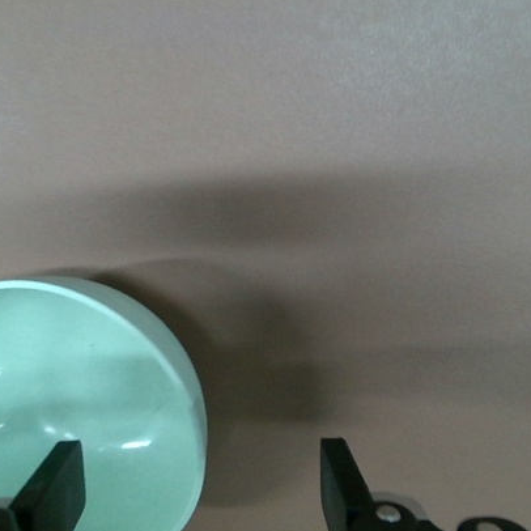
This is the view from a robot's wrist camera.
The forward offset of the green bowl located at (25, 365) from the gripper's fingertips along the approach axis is 8.7 centimetres.
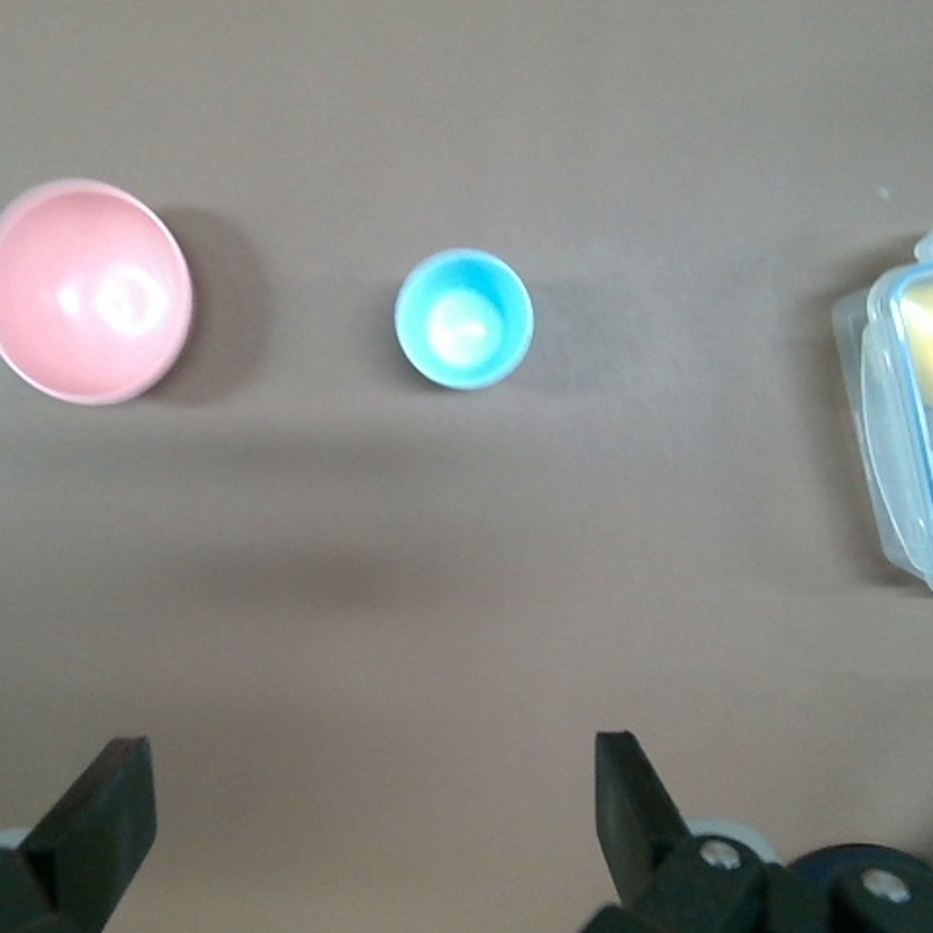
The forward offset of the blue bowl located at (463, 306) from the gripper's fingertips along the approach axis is 35.5 centimetres.
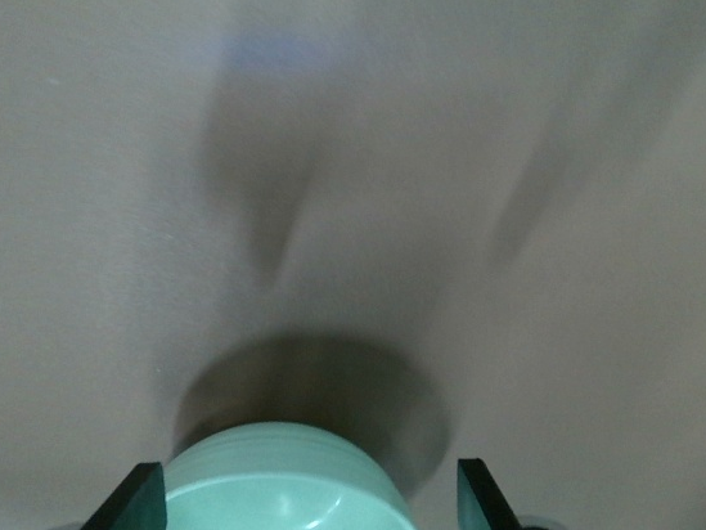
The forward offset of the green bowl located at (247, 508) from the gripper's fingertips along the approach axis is 7.5 centimetres.
